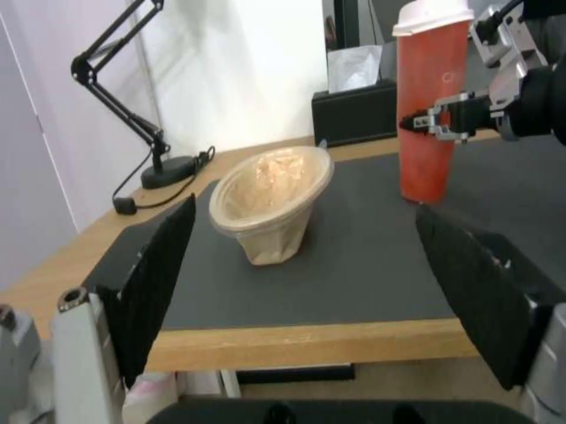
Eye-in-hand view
between pixel (x=234, y=69) and pixel (x=404, y=166) which is further from camera
pixel (x=234, y=69)
How far into the scene is pixel (x=341, y=224), counting from the camera (inches)?
15.6 in
How much further from the camera does pixel (x=114, y=159) appear to be than pixel (x=520, y=331) (inches)?
33.8 in
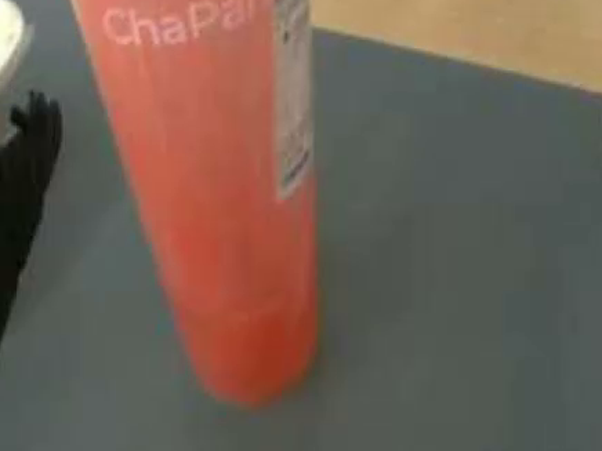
between the cup @ (x=198, y=44) and pixel (x=330, y=247) which is further from camera
pixel (x=330, y=247)
How far into the scene is pixel (x=544, y=291), counting from the camera (inches)?
11.0 in
How much further from the camera does pixel (x=562, y=406) appear to be than pixel (x=184, y=77) (inches)?
2.5 in
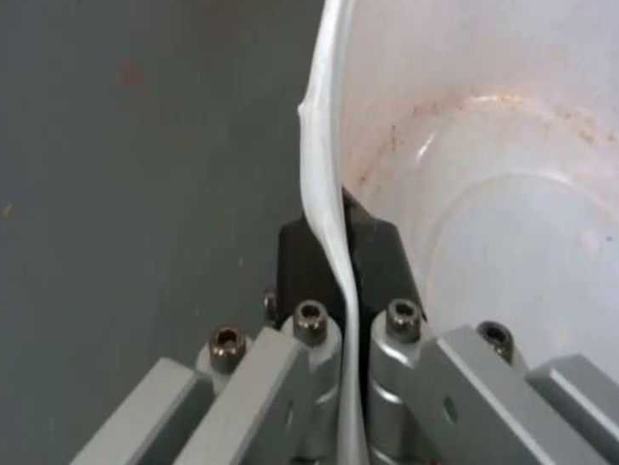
How far into the scene is the bowl @ (x=531, y=121), counting from the camera (inches)?
7.4 in
